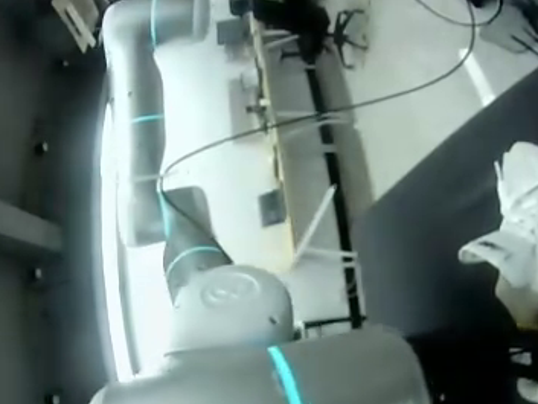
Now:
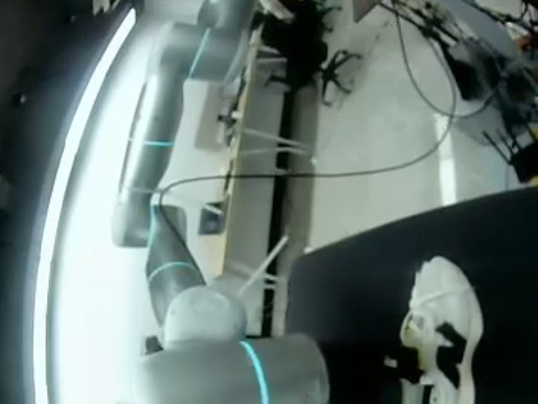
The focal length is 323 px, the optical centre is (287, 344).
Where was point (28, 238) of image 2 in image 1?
[89, 271]
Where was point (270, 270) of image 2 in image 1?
[345, 247]
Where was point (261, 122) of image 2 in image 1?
[291, 103]
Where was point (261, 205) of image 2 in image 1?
[318, 185]
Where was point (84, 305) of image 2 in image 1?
[162, 322]
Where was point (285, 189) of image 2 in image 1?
[339, 164]
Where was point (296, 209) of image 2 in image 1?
[354, 180]
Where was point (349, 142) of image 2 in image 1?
[384, 96]
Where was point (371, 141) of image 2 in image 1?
[405, 88]
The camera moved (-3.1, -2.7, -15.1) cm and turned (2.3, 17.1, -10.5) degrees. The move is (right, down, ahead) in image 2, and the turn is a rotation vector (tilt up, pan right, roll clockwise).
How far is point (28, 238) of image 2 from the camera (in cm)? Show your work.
Same point in image 1: (89, 271)
Lens distortion: too large to triangulate
Depth by eye ≈ 225.6 cm
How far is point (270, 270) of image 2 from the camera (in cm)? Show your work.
Same point in image 1: (345, 247)
Lens distortion: small
Corrected for the turn = (345, 247) rotated by (-2.3, -17.1, 10.5) degrees = (263, 266)
Shift in x = 263 − 270 = -7 px, too small to triangulate
Depth by eye ≈ 358.7 cm
